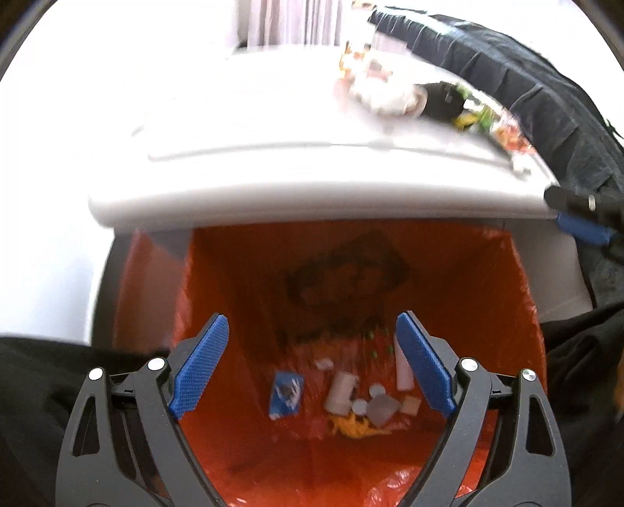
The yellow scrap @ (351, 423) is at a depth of 0.346 m.
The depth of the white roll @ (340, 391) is 0.369 m.
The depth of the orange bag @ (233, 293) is 0.253 m.
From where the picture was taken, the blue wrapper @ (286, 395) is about 0.342 m away.
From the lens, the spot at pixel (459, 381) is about 0.063 m away.
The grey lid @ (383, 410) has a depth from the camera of 0.351 m.
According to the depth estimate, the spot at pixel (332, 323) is 0.436 m from the camera.
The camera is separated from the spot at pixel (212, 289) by 0.208 m.
